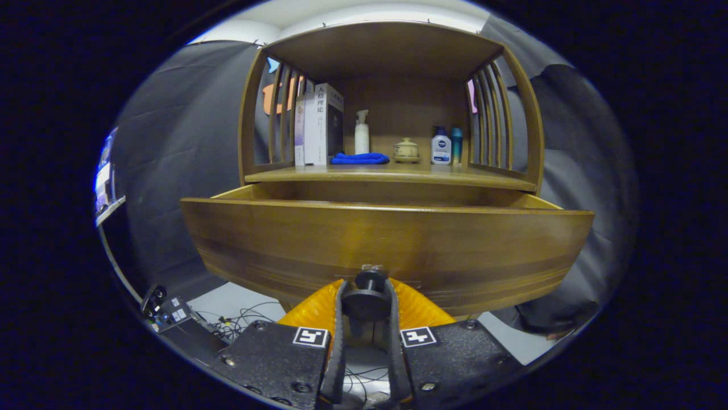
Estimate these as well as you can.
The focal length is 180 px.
Depth reading at the point at (436, 237)? -> It's 129mm away.
Camera distance of the point at (339, 271)? -> 143mm.
As seen in the photo, which lies farther from the camera: the point at (220, 270) or the point at (296, 241)? -> The point at (220, 270) is farther.
What is the Euclidean distance between the point at (296, 241) and the point at (451, 255)? -> About 126mm.
From the camera's point of view, is the point at (469, 266) more than 90mm away? -> yes
What's the spatial distance between the point at (469, 266) and the point at (339, 271)? -> About 112mm apart.
Estimate the distance between the camera and the point at (451, 255). -> I'd estimate 132mm.
Length of the straight line joining the point at (220, 270) and the point at (436, 237)? -> Looks like 262mm.
